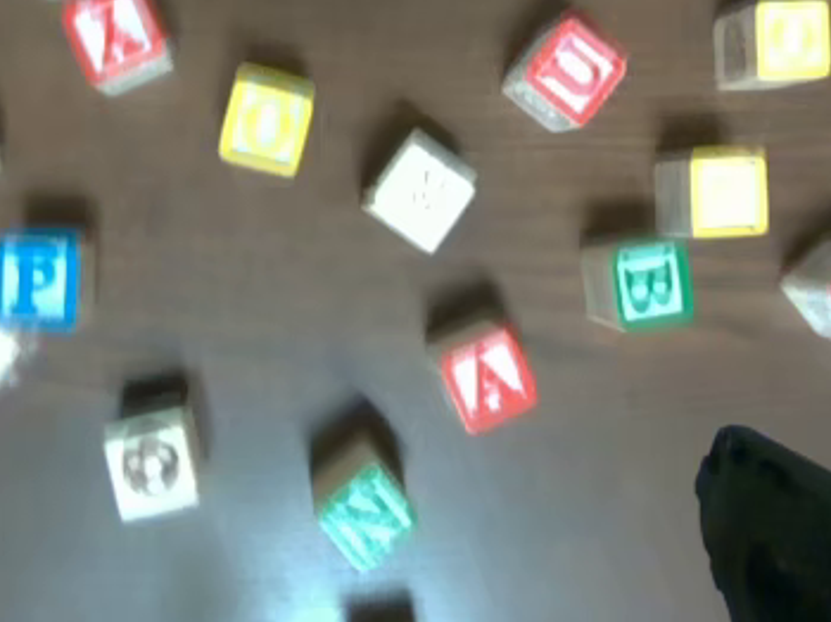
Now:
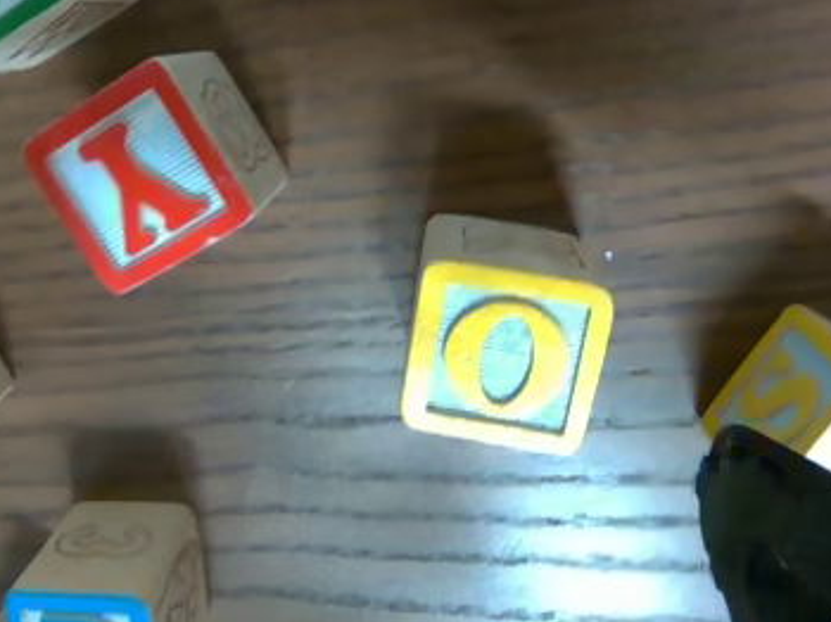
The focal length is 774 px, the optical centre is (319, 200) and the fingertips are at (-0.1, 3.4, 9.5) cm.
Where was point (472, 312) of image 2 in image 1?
[254, 106]
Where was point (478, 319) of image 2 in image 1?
[256, 110]
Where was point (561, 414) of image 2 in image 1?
[288, 156]
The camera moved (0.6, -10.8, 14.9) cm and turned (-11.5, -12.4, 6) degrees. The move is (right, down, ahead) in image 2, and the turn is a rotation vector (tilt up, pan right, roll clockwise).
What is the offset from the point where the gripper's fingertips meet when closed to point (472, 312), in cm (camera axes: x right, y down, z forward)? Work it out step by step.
In image 1: (254, 106)
Lens distortion: small
Corrected for the turn = (254, 106) rotated by (11.5, 12.4, -6) degrees = (405, -60)
Disparity in y = -60 - 312 = -372 px
Pixels from centre = -60 - 200 = -260 px
Depth = (focal length * move down - pixels from centre * move ahead) / disparity = (774 * (-10.8) - (-260) * 14.9) / (-372) = (-8359.2 - (-3874)) / (-372) = -4485.2 / (-372) = 12.1 cm
Right of the camera = (x - centre x) * depth / focal length = (472 - 319) * 12.1 / 774 = 2.4 cm
Down from the camera = (y - centre y) * depth / focal length = (312 - 200) * 12.1 / 774 = 1.8 cm
Offset = (right, down, depth) - fingertips = (2.4, 1.8, 12.1) - (-0.1, 3.4, 9.5) = (2.5, -1.6, 2.6) cm
Between the fingers? no
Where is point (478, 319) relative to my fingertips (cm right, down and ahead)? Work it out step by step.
In image 1: (256, 110)
Lens distortion: small
Corrected for the turn = (256, 110) rotated by (11.5, 12.4, -6) degrees = (407, -56)
Disparity in y = -56 - 319 = -375 px
Pixels from centre = -56 - 200 = -256 px
Depth = (focal length * move down - pixels from centre * move ahead) / disparity = (774 * (-10.8) - (-256) * 14.9) / (-375) = (-8359.2 - (-3814.4)) / (-375) = -4544.8 / (-375) = 12.1 cm
Right of the camera = (x - centre x) * depth / focal length = (478 - 319) * 12.1 / 774 = 2.5 cm
Down from the camera = (y - centre y) * depth / focal length = (319 - 200) * 12.1 / 774 = 1.9 cm
Offset = (right, down, depth) - fingertips = (2.5, 1.9, 12.1) - (-0.1, 3.4, 9.5) = (2.6, -1.5, 2.6) cm
Between the fingers? no
